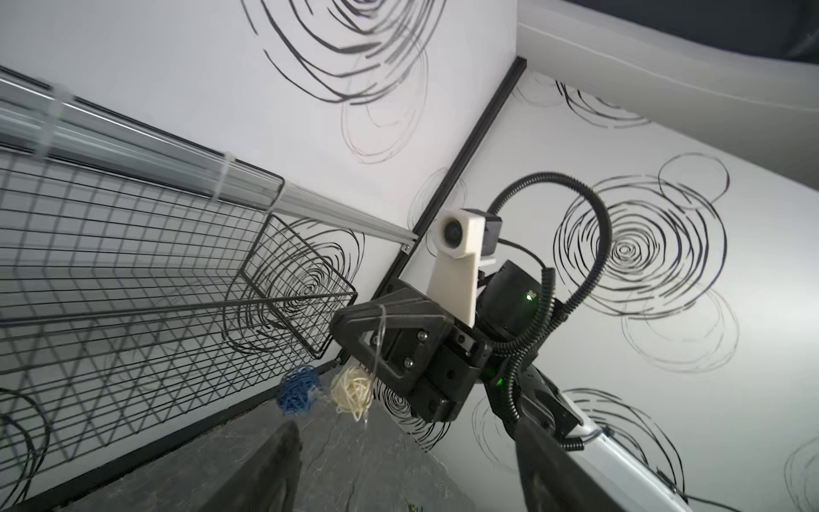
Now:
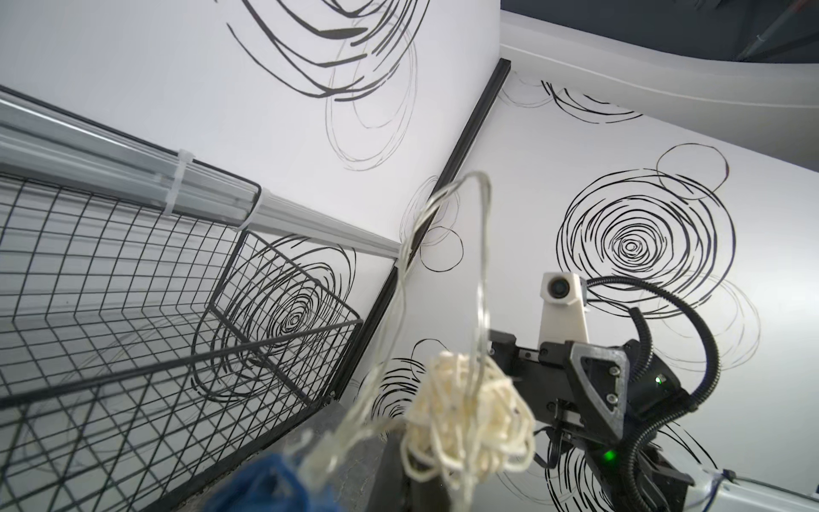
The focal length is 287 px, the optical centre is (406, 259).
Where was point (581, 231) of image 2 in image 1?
[579, 231]
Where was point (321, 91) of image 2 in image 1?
[338, 97]
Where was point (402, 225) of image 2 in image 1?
[410, 213]
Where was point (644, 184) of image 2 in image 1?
[645, 191]
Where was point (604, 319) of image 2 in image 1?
[591, 316]
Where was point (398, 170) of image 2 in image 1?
[407, 163]
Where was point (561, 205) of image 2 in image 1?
[563, 204]
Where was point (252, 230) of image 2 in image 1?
[276, 213]
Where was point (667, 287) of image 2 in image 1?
[654, 290]
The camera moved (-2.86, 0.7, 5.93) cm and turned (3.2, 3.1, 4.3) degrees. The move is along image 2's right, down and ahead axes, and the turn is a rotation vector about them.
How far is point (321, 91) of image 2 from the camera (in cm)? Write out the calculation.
In image 1: (338, 97)
Lens distortion: small, but non-square pixels can throw off triangulation
Depth ≈ 32.3 cm
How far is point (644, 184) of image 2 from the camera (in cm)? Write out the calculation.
In image 1: (645, 191)
Lens distortion: small
Corrected for the turn = (645, 191) rotated by (-3.2, -3.1, -4.3) degrees = (612, 194)
Disparity in x = 612 − 644 = -32 px
Pixels from centre = 612 − 406 = 206 px
Depth = (focal length × move right − pixels from centre × move ahead) ÷ disparity = (287 × (-2.86) − 206 × 5.93) ÷ (-32) = (-820.82 − 1221.58) ÷ (-32) = -2042.4 ÷ (-32) = 63.8 cm
